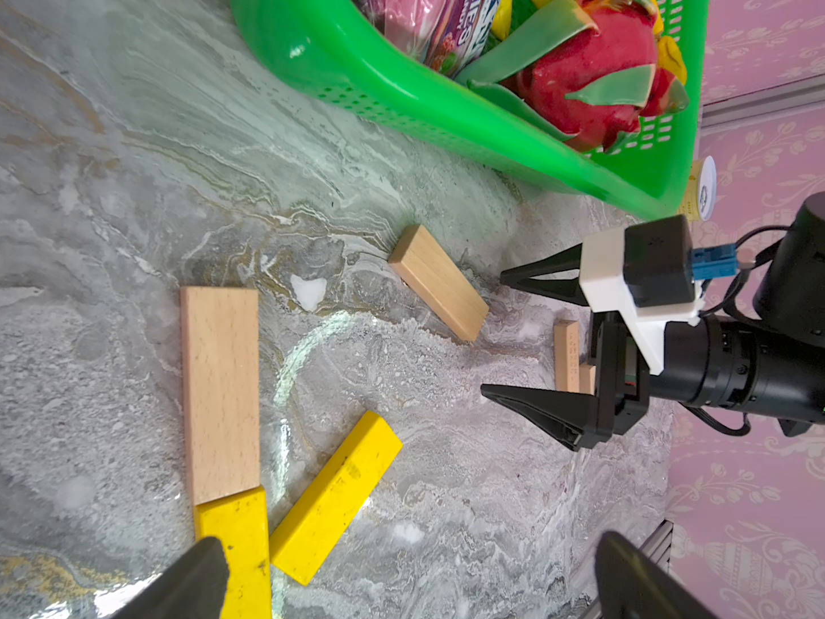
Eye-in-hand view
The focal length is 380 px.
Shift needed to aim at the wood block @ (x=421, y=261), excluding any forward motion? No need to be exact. right: 1 centimeter, then up: 2 centimeters
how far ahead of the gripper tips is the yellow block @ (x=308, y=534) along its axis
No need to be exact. approximately 8 centimeters
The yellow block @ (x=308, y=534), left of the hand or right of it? left
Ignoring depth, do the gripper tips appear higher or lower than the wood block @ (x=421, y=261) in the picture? lower
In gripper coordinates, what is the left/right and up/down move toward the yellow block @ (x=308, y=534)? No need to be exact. left: 6 centimeters, down: 9 centimeters
